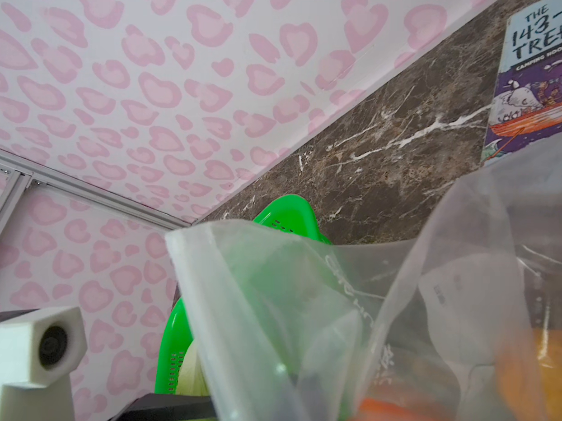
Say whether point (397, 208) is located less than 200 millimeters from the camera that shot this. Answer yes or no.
No
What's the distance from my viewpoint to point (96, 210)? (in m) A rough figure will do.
0.83 meters
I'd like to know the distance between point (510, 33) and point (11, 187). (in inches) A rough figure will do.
37 inches
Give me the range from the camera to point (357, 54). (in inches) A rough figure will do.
19 inches
